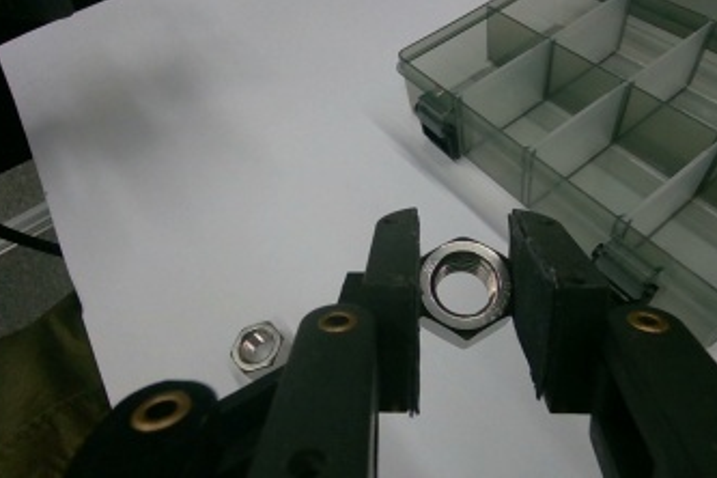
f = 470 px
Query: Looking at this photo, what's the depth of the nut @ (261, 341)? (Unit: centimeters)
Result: 20.1 centimeters
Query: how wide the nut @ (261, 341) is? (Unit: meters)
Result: 0.018 meters
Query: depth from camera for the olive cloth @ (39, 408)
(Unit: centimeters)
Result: 23.0 centimeters
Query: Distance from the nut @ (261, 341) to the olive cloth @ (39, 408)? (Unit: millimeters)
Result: 131 millimeters
